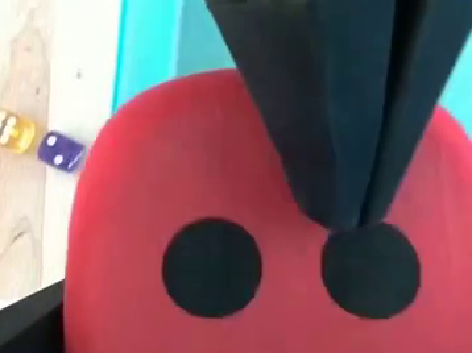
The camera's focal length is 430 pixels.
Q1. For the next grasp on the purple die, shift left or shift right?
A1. Left.

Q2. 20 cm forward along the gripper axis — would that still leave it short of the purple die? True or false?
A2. False.

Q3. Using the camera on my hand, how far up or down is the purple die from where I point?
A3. Up 1.7 cm.

